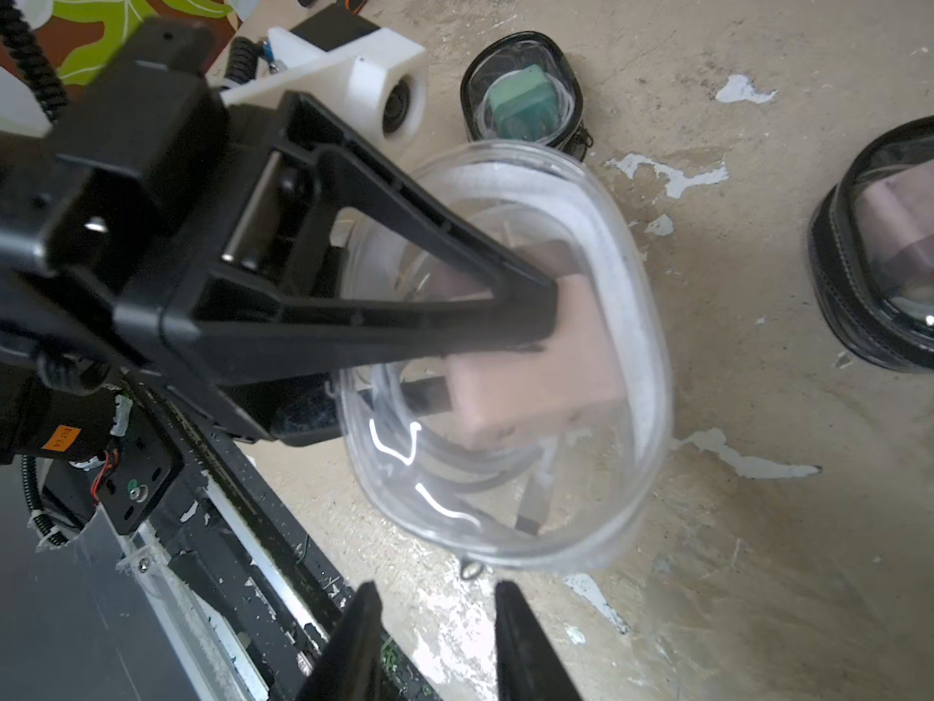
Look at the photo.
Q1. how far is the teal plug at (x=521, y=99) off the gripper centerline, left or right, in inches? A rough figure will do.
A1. right: 2 in

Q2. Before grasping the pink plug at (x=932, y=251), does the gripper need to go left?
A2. no

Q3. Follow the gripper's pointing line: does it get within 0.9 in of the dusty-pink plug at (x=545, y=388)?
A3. no

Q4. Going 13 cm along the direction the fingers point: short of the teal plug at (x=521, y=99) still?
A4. yes

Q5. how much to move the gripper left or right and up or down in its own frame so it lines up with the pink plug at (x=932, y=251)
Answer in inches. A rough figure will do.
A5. right: 8 in, then up: 2 in

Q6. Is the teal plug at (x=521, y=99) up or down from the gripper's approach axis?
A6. up

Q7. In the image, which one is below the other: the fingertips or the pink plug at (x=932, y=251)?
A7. the fingertips

